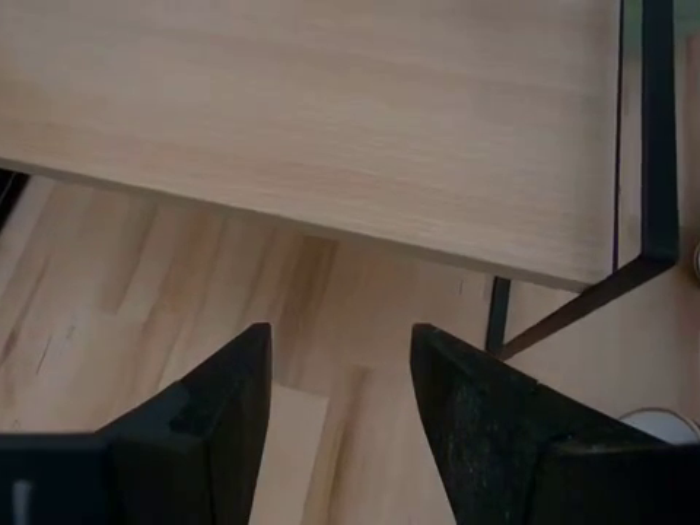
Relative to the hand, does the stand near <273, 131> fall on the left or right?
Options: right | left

left

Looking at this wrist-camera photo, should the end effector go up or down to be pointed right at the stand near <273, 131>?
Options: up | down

up

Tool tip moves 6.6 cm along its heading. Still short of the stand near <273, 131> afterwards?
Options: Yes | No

Yes

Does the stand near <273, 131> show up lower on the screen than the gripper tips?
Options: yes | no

no

